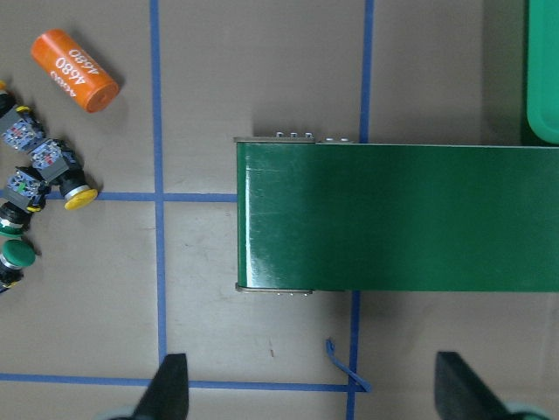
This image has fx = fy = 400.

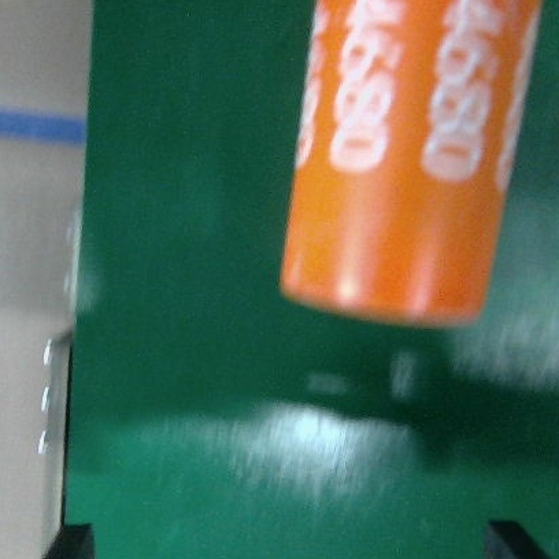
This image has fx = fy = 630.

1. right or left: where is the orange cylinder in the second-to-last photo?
left
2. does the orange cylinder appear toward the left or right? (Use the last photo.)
right
